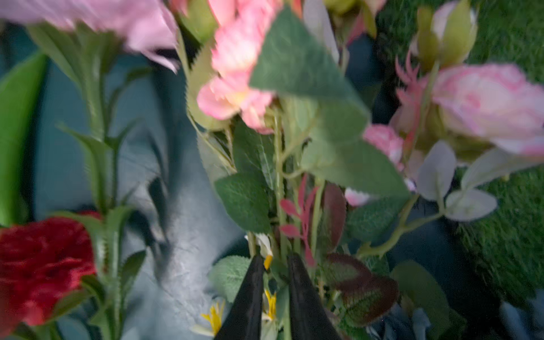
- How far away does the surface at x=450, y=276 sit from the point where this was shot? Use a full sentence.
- The depth of the surface at x=450, y=276 is 15.6 centimeters.
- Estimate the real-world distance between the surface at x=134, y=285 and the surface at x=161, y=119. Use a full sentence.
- Going straight from the surface at x=134, y=285 to the surface at x=161, y=119 covers 10.8 centimeters.
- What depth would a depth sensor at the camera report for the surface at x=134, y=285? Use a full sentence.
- Along the camera's viewing axis, the surface at x=134, y=285 is 13.1 centimeters out.
